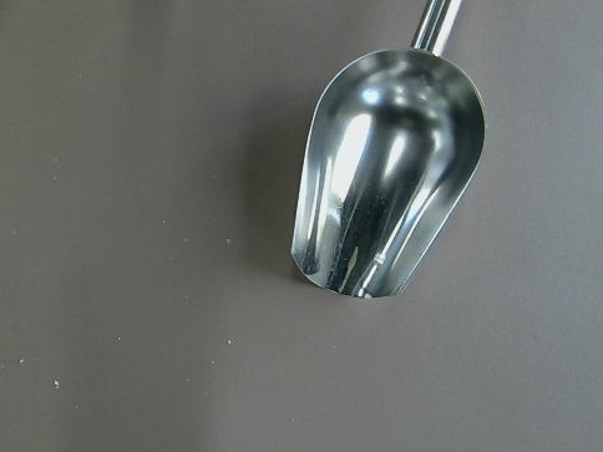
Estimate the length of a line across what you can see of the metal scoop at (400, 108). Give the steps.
True size ≈ 9.0 cm
Edges: (325, 92), (484, 126)
Size in pixels = √((484 - 325)² + (126 - 92)²) = 163 px
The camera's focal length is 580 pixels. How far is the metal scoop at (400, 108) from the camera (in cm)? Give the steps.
Distance = focal length · true size / size in pixels = 580 · 9.0 / 163 = 32.0 cm
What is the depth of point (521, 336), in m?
0.347
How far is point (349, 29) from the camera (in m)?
0.370
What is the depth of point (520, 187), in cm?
35.4
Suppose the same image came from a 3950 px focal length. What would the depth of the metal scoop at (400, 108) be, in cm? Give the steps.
Distance = focal length · true size / size in pixels = 3950 · 9.0 / 163 = 218.1 cm
